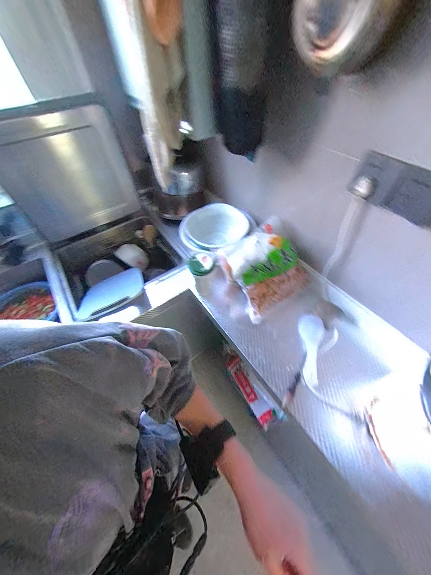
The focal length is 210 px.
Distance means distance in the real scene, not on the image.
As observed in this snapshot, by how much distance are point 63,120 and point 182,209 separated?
47.8cm

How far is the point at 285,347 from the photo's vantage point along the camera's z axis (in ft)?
2.03

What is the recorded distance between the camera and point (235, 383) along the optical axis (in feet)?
3.48

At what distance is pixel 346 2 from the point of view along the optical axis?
0.968 ft

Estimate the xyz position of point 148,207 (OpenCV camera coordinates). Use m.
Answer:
(-0.335, -0.398, 1.038)

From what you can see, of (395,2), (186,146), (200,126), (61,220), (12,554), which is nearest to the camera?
(12,554)

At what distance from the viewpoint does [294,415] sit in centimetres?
52.6

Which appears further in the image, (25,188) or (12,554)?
(25,188)

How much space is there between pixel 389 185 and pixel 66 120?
37.55 inches

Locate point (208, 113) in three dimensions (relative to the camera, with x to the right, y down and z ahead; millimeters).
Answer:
(-17, -438, 524)

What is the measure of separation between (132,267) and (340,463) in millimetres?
966

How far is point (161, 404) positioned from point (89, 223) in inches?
36.27

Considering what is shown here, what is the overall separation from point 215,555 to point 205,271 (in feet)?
4.26

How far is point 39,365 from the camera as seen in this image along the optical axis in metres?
0.14

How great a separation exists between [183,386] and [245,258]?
0.40 m

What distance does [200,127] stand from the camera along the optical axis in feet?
1.81

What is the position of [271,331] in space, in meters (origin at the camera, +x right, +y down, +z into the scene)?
(0.175, 0.140, 0.655)

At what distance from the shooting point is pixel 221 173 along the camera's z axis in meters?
0.82

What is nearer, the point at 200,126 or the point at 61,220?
the point at 200,126

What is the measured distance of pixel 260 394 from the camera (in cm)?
95.9

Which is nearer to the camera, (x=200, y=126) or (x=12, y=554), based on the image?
(x=12, y=554)

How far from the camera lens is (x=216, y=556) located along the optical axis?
940mm

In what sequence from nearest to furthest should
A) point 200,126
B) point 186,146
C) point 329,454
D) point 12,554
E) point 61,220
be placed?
point 12,554, point 329,454, point 200,126, point 186,146, point 61,220
